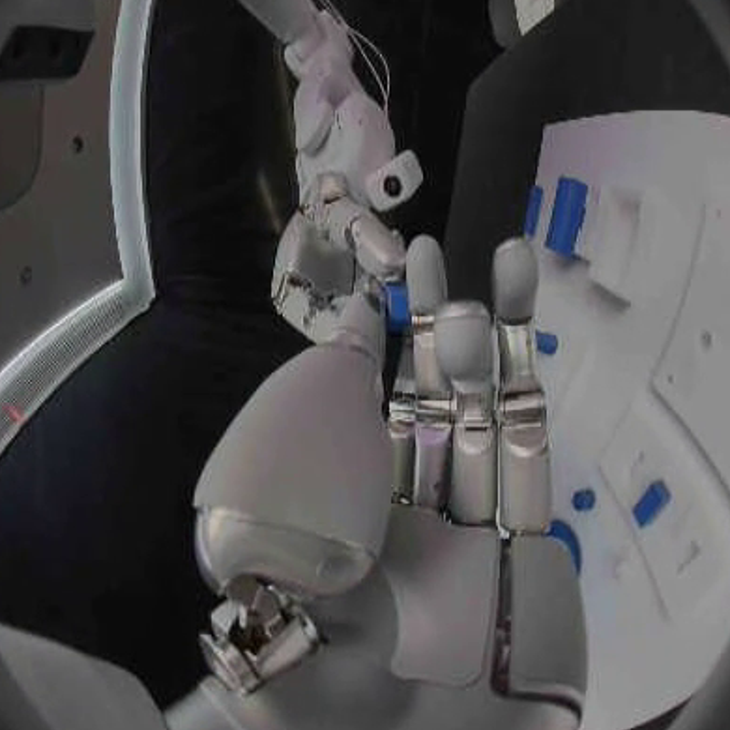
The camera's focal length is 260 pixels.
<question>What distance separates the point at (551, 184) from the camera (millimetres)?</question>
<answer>212</answer>
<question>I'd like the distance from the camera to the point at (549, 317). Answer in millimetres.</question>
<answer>226</answer>
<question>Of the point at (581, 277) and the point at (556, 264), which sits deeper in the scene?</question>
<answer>point at (556, 264)</answer>
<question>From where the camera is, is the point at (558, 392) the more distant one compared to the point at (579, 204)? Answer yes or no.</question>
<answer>yes</answer>
